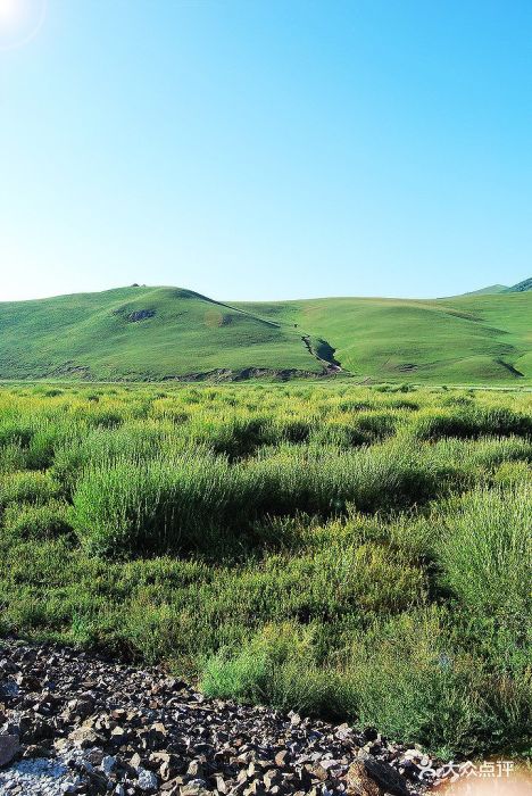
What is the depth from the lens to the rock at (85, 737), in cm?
354.5
